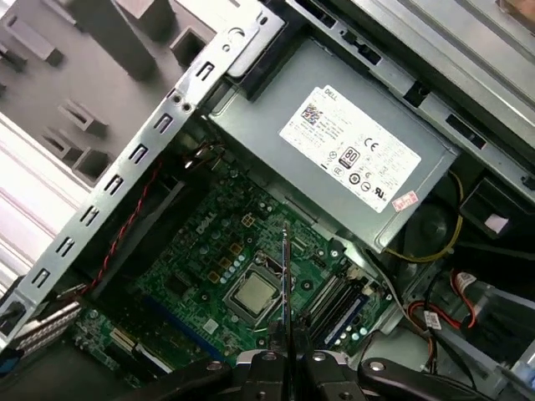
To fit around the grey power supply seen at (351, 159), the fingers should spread 11.5 centimeters.
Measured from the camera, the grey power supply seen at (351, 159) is 19.9 centimeters away.
